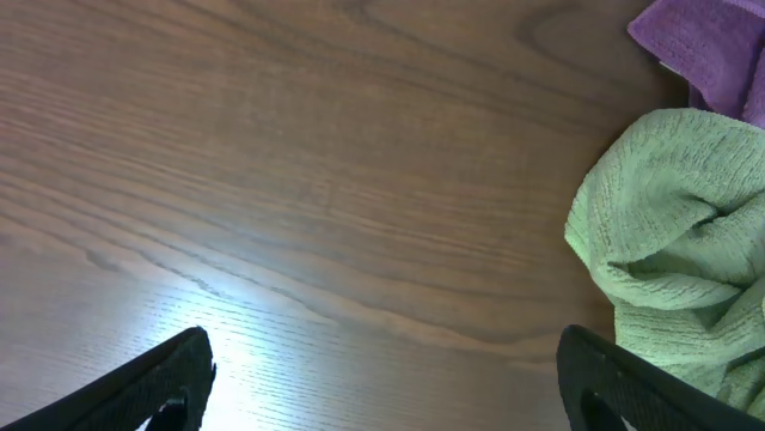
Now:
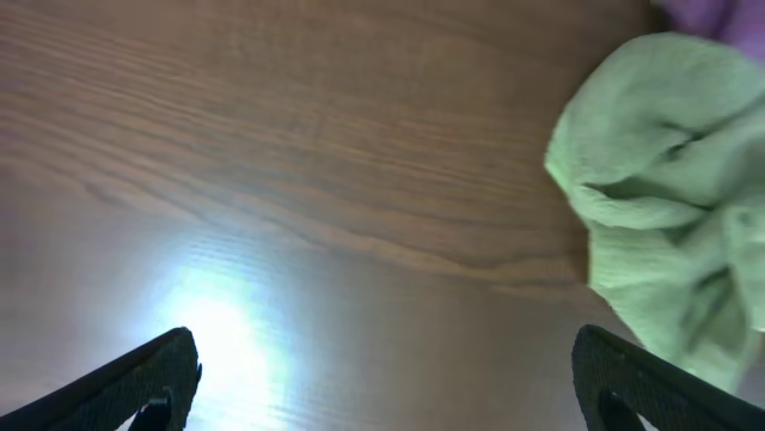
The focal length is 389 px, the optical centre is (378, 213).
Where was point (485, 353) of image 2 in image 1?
out of view
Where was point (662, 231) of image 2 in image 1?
[692, 312]
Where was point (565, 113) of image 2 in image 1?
[584, 185]
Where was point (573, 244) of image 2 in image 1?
[595, 319]
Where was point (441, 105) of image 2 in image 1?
[456, 175]
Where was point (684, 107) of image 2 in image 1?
[707, 181]
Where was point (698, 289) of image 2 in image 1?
[735, 371]
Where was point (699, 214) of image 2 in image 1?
[732, 293]
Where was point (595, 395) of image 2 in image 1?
on the gripper
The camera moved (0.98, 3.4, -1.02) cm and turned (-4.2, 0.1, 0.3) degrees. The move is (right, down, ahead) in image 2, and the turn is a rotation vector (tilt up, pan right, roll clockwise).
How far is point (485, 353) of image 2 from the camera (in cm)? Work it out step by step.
Same point in image 1: out of view, so can't triangulate
Estimated depth: about 33.9 cm
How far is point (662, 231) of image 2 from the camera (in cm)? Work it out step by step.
Same point in image 1: (692, 312)
Lens distortion: small
With the camera's turn undone = (692, 312) rotated by (4.2, -0.1, -0.3) degrees = (686, 280)
Parallax in y = 280 - 231 = 49 px
Pixels from centre = 280 - 213 = 67 px
Depth = (focal length * move down - pixels from centre * move ahead) / parallax = (389 * 3.4 - 67 * (-1.02)) / 49 = (1322.6 - (-68.34)) / 49 = 1390.94 / 49 = 28.4 cm
